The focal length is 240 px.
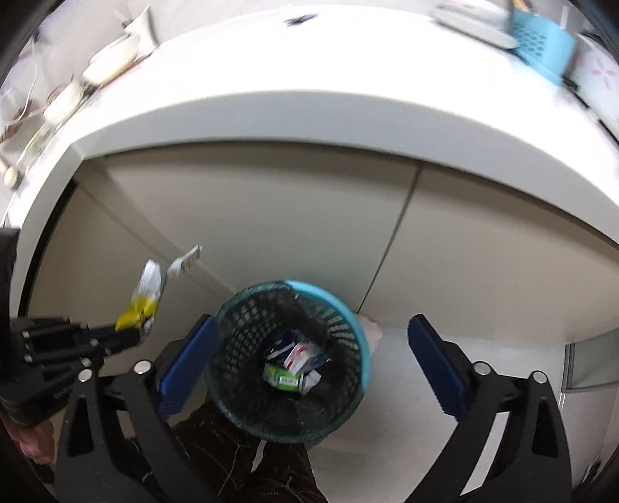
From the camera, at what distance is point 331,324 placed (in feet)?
1.322

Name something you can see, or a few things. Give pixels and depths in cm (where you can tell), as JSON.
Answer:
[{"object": "floor", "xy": [387, 425], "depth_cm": 66.7}, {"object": "milk carton", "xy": [300, 355], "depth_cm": 48.3}, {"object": "white countertop", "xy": [309, 81], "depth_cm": 10.6}, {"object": "wrapper", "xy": [144, 298], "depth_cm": 15.8}, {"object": "bin", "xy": [344, 311], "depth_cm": 37.3}, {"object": "blue basket", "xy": [542, 39]}]

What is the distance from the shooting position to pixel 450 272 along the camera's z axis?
279 millimetres

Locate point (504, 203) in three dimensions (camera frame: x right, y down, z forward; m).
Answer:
(0.155, -0.040, 0.148)

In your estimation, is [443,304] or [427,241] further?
[443,304]

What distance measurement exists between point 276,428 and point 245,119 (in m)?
0.410

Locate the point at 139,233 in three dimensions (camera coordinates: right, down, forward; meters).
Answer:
(-0.338, -0.036, 0.366)

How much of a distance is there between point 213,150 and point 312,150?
0.301ft

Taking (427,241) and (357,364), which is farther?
(357,364)

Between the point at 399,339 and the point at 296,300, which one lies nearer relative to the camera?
the point at 296,300

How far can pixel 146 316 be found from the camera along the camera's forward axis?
0.158 metres

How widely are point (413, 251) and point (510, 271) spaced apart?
141mm

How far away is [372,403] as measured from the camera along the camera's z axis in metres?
0.707

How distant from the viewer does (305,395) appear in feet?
1.451

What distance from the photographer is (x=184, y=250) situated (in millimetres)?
512

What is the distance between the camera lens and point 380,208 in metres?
0.209

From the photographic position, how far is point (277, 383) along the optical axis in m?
0.478

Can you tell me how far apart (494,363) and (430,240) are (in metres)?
0.885
